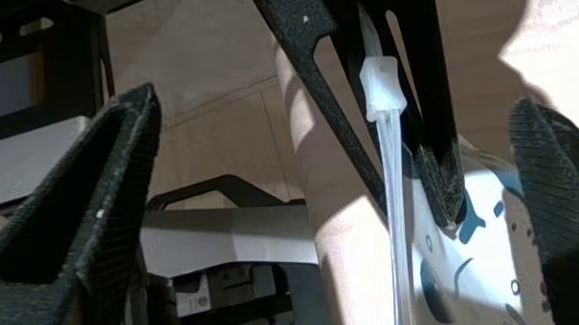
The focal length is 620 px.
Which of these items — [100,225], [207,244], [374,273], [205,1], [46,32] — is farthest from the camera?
[205,1]

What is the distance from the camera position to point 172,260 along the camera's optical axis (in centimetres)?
90.1

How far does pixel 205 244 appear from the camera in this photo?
0.891m

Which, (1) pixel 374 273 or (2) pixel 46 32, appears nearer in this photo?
(1) pixel 374 273

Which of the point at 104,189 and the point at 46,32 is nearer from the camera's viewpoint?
the point at 104,189

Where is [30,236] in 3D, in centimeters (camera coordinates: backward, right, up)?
(-8.2, -3.4, -1.0)

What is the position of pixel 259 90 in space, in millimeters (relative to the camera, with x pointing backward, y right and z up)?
(-1249, -59, 148)

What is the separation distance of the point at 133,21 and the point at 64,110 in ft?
3.416

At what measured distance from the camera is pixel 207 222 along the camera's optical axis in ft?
2.968

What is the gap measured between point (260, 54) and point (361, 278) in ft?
3.476

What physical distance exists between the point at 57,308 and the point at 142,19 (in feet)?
4.785

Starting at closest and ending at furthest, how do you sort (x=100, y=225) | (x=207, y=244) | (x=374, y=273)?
(x=100, y=225) → (x=374, y=273) → (x=207, y=244)

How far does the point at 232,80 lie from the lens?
1283 mm

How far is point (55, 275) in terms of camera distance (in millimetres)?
81

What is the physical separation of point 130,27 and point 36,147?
3.464 feet

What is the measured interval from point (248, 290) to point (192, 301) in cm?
8.8

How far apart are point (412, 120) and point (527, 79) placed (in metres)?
0.128

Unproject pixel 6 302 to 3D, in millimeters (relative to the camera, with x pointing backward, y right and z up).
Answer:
(-74, -34, -17)

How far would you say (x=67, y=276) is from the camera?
0.256ft

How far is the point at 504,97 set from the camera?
27.2cm

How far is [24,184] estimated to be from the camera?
45.7cm

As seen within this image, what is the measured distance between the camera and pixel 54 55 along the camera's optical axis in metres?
0.505

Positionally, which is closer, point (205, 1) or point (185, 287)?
point (185, 287)
